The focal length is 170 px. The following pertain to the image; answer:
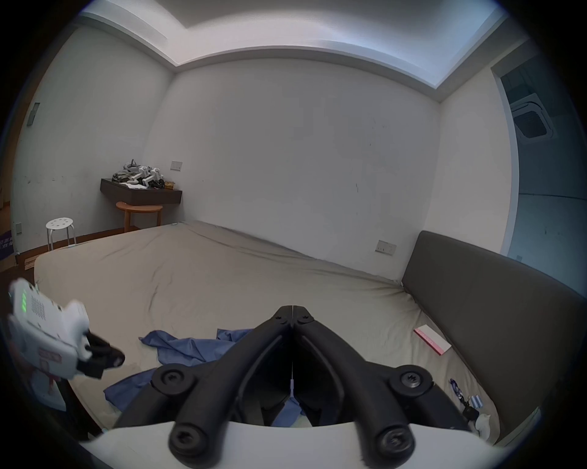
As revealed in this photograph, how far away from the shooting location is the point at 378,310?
2.630ft

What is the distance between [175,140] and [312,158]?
1.554m

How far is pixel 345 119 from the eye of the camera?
3.951ft

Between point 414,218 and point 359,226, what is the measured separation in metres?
0.505

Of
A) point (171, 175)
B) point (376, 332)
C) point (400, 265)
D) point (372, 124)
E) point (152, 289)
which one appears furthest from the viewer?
point (171, 175)

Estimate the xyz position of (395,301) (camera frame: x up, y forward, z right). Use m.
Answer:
(-0.433, 0.952, 0.662)

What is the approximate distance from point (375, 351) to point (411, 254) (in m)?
1.106

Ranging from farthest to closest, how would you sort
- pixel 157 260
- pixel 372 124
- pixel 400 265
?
pixel 400 265 → pixel 372 124 → pixel 157 260

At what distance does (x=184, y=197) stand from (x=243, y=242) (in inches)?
35.92

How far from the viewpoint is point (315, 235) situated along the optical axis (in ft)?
4.599

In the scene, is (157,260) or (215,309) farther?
(157,260)

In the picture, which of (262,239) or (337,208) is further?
(262,239)

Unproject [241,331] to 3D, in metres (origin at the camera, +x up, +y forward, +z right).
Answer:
(-0.307, 0.481, -0.167)

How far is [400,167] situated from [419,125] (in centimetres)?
50.2

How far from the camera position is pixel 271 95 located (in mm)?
1247

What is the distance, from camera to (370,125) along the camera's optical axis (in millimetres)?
1177

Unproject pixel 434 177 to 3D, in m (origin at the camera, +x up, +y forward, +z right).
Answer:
(0.510, 1.149, 1.248)

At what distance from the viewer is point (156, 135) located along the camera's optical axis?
4.856 feet

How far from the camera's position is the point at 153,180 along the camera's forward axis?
48.56 inches

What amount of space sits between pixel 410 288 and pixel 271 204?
1.321 m

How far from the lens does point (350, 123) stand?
1203mm

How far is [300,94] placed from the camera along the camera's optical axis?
1.213 meters

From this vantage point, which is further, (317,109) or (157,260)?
(317,109)
